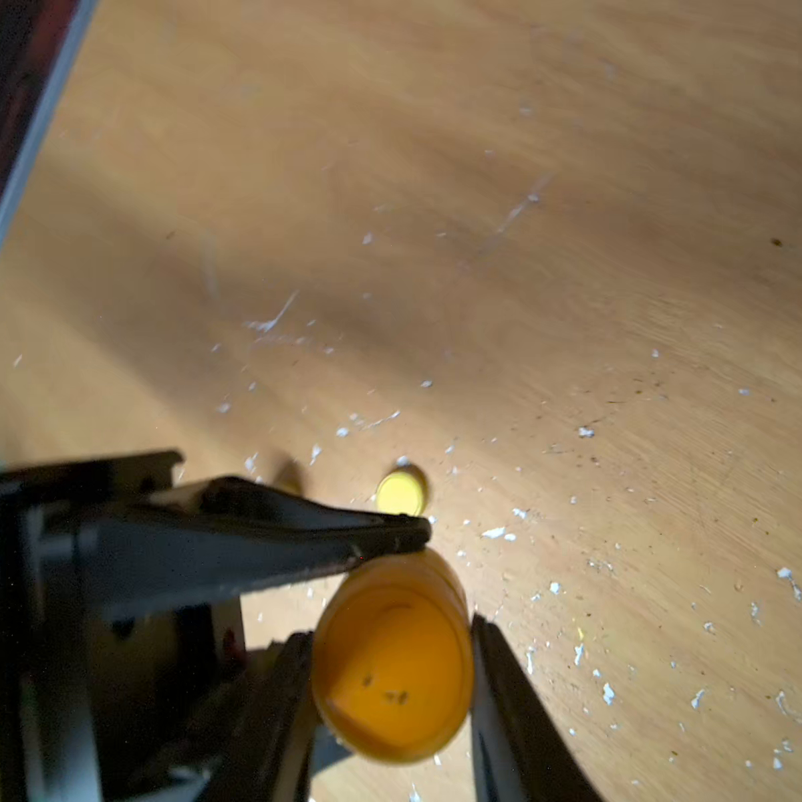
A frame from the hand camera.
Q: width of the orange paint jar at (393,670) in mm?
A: 30 millimeters.
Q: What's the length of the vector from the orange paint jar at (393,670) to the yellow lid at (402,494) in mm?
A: 219 millimeters.
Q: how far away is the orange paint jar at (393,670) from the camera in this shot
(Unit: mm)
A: 84 millimeters.
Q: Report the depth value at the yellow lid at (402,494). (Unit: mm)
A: 302 millimeters.
